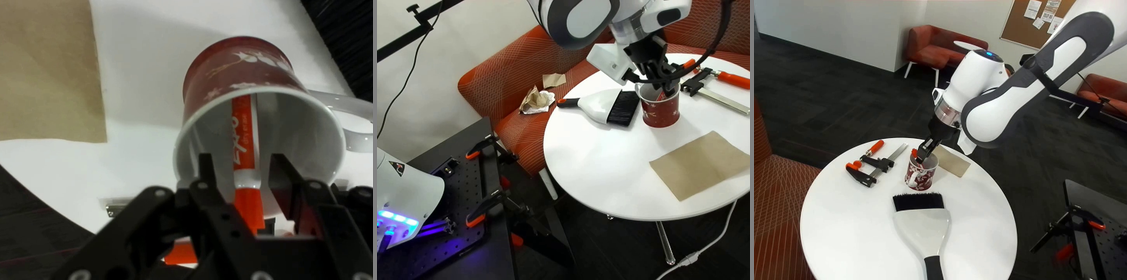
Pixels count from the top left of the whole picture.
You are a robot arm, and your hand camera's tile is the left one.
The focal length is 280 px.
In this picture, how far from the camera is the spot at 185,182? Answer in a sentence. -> Measured from the camera, the spot at 185,182 is 17.5 centimeters away.
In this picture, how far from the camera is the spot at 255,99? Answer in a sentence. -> Measured from the camera, the spot at 255,99 is 19.1 centimeters away.
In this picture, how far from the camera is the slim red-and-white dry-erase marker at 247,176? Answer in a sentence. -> Measured from the camera, the slim red-and-white dry-erase marker at 247,176 is 17.5 centimeters away.
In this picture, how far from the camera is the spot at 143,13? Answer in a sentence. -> Measured from the camera, the spot at 143,13 is 20.2 centimeters away.
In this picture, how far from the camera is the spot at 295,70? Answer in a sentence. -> Measured from the camera, the spot at 295,70 is 22.2 centimeters away.
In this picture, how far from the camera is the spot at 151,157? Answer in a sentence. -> Measured from the camera, the spot at 151,157 is 27.3 centimeters away.
